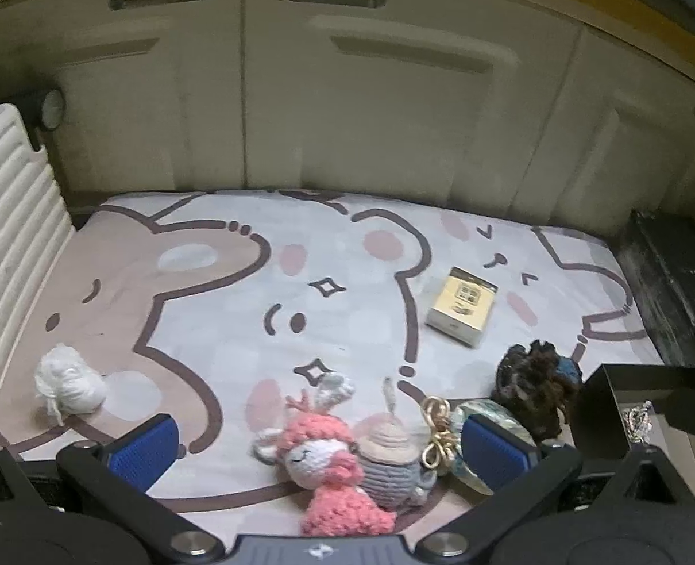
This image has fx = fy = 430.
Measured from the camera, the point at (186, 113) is 42.0 cm away.
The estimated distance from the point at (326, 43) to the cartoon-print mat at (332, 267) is 23.0 cm.
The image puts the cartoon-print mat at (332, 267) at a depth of 43.9 cm.
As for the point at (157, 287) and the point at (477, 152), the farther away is the point at (477, 152).
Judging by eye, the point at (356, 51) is 38.0 cm from the camera.
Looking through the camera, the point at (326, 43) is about 37.2 cm away.
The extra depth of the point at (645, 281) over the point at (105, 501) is 41.2 cm.
